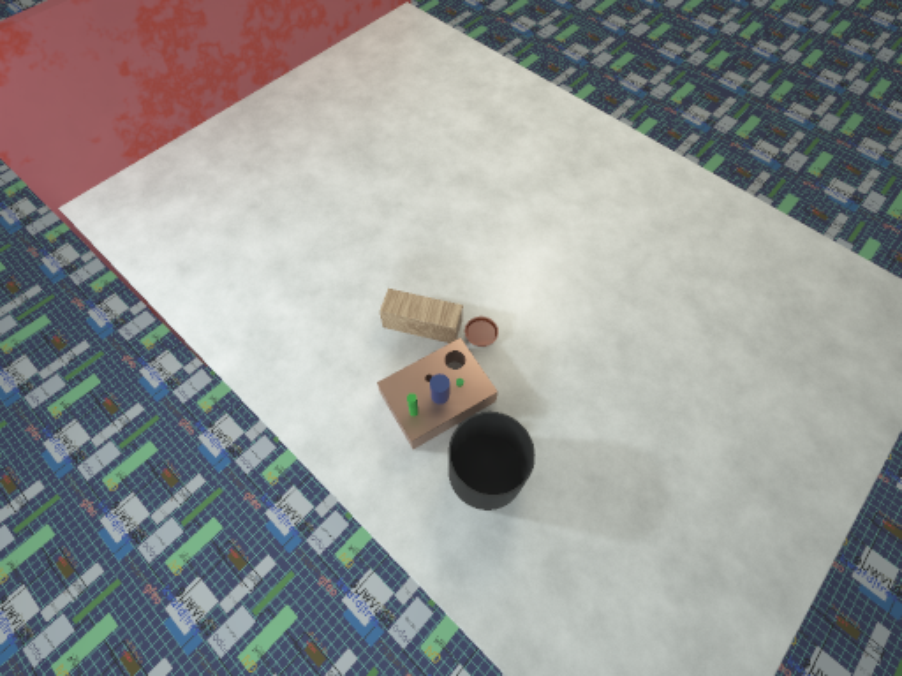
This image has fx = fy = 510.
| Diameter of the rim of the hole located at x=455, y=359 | 2.9 centimetres |
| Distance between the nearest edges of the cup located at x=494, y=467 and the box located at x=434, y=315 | 13.7 centimetres |
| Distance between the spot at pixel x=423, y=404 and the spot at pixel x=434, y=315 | 12.7 centimetres |
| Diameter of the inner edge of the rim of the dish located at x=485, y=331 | 4.5 centimetres |
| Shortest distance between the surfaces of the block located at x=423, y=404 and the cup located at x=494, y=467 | 2.3 centimetres |
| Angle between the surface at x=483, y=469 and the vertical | 90 degrees |
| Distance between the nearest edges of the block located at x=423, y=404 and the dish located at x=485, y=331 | 1.6 centimetres |
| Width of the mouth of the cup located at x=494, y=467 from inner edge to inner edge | 9.4 centimetres |
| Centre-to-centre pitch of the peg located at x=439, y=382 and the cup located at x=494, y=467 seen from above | 10.8 centimetres |
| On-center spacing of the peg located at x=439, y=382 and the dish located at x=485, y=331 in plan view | 12.7 centimetres |
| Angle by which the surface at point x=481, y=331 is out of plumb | 90 degrees |
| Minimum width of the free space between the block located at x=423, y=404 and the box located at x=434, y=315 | 1.0 centimetres |
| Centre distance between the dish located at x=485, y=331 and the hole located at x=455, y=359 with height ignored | 7.3 centimetres |
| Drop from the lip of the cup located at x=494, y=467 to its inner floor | 8.4 centimetres |
